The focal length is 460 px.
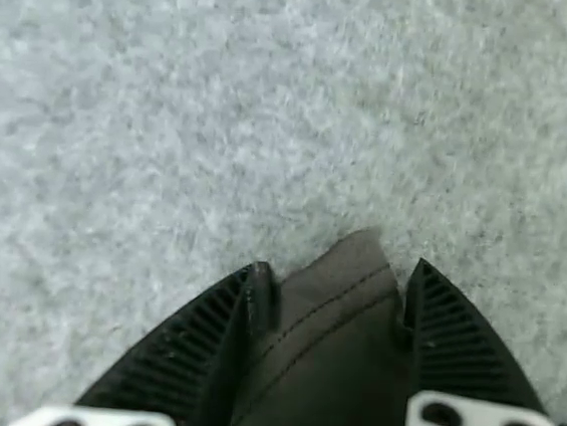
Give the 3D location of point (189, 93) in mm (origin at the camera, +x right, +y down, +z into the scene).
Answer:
(-23, -29, 111)

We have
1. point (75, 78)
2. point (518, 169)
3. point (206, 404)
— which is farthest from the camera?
point (518, 169)

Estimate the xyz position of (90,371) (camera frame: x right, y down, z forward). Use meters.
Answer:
(-0.049, 0.040, 0.119)

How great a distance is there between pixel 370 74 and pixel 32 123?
0.083 m

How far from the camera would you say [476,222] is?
0.425ft

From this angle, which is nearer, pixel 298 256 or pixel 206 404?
pixel 206 404

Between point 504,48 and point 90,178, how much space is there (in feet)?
0.367

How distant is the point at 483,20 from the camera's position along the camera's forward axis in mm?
119

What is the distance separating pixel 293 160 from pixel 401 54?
39mm

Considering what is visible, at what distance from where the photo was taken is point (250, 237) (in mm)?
120

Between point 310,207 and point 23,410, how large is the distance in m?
0.090

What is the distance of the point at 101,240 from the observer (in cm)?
11.4

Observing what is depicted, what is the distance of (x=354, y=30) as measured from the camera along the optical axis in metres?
0.115

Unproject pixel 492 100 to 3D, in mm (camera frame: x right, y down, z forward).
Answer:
(57, -31, 125)

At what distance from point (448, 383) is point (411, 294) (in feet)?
0.102

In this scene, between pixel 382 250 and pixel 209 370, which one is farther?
pixel 382 250

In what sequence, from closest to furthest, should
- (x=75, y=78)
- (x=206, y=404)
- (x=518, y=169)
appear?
(x=206, y=404) < (x=75, y=78) < (x=518, y=169)

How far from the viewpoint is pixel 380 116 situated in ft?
0.394

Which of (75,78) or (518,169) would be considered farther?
(518,169)

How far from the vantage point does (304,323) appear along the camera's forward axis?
120 mm

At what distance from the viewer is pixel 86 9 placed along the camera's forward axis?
105mm

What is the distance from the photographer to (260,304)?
116 millimetres

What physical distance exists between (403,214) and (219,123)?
2.19 inches
